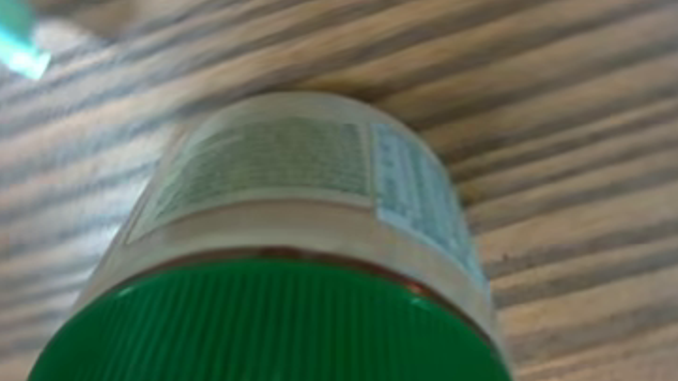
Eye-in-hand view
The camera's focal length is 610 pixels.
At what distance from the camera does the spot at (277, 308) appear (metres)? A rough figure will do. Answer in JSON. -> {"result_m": 0.07}
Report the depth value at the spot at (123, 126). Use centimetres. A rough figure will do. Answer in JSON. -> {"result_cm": 13}
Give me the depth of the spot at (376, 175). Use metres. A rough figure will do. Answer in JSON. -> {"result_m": 0.10}
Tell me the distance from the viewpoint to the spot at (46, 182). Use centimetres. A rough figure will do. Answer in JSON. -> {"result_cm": 13}
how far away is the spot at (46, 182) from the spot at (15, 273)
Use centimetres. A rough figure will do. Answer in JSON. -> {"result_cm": 3}
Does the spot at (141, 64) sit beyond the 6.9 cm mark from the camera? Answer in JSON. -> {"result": true}
